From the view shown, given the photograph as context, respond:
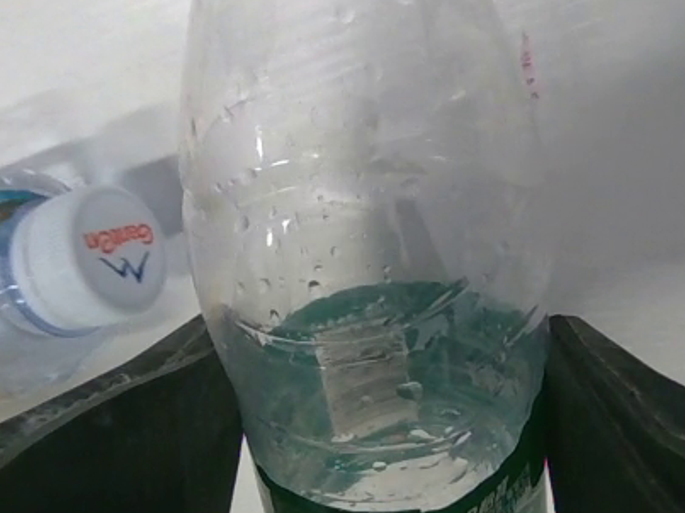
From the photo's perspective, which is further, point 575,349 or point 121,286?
point 121,286

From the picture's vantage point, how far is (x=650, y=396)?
94 mm

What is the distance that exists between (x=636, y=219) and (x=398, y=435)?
0.08 meters

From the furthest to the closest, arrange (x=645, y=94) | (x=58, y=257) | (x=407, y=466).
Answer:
(x=58, y=257)
(x=645, y=94)
(x=407, y=466)

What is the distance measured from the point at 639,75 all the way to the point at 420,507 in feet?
0.31

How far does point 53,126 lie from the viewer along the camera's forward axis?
19.7cm

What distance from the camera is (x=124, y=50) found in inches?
7.06

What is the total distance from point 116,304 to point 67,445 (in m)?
0.09

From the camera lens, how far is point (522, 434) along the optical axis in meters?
0.12

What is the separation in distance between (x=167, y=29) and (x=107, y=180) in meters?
0.05

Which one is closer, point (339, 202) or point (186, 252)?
point (339, 202)

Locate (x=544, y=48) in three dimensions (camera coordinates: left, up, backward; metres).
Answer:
(-0.042, 0.043, -0.148)

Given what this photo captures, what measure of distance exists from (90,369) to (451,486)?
0.15 meters

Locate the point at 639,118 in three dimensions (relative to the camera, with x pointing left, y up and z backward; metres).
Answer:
(-0.062, 0.029, -0.148)

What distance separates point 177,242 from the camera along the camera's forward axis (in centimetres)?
20.1

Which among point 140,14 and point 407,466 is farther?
point 140,14

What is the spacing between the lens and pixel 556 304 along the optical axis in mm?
174

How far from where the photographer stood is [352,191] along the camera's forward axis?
113 mm

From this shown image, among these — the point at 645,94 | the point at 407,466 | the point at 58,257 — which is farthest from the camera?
the point at 58,257

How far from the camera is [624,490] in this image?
9.2 cm

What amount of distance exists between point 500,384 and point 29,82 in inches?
5.73

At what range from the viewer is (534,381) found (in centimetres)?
12.1

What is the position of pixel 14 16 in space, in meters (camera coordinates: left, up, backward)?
(0.080, 0.059, -0.185)
